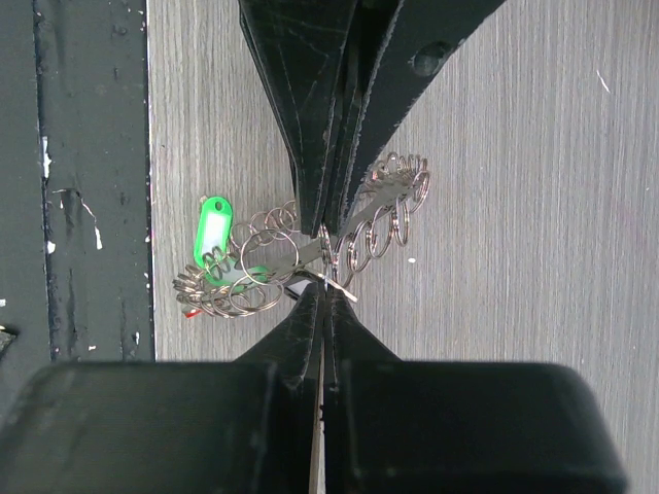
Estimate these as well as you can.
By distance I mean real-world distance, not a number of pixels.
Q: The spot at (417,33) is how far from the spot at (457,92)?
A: 26.5 cm
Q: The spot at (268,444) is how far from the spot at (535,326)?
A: 36.9 cm
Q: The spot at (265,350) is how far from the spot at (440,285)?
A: 26.1 cm
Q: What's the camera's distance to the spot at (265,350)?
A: 8.6 cm
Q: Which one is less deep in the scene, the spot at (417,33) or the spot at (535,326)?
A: the spot at (417,33)
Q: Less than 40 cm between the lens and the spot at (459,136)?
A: yep
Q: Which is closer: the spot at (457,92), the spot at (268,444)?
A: the spot at (268,444)
